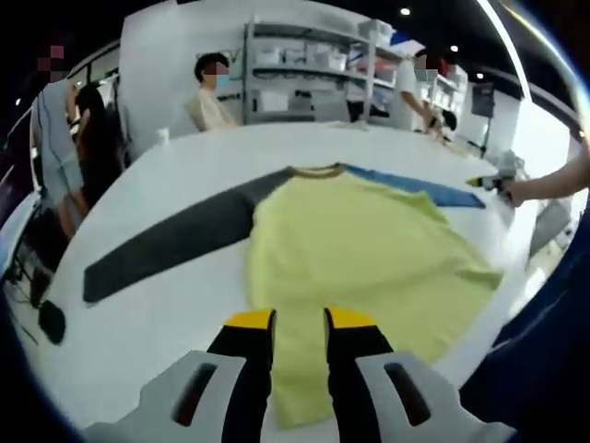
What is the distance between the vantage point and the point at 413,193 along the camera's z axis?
35.5 centimetres

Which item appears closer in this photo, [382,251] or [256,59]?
[382,251]

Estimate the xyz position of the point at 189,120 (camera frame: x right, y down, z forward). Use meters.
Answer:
(-1.434, -1.320, 2.011)

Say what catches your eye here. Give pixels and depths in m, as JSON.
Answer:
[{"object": "white cup", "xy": [163, 135], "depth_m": 0.696}, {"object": "blue sleeve", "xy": [415, 187], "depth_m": 0.413}, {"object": "white table", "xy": [185, 166], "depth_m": 0.477}, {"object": "grey sleeve", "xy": [175, 242], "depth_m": 0.242}]

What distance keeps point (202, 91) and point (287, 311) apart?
1.275 meters

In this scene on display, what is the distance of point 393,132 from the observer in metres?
1.085

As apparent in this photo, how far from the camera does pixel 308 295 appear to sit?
189 millimetres

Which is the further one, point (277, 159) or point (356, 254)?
point (277, 159)

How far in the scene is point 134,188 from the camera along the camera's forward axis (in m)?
0.381

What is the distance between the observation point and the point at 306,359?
14.0cm

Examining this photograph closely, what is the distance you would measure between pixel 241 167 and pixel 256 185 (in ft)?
0.400

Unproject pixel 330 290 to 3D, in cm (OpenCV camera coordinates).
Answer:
(3.2, 7.1, 19.4)

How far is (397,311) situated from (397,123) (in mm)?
1655

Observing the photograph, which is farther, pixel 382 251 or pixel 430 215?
pixel 430 215

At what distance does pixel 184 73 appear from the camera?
1591 millimetres

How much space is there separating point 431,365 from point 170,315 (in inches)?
10.87

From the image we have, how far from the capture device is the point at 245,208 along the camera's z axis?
31.4 cm

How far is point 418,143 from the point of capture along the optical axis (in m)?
0.917
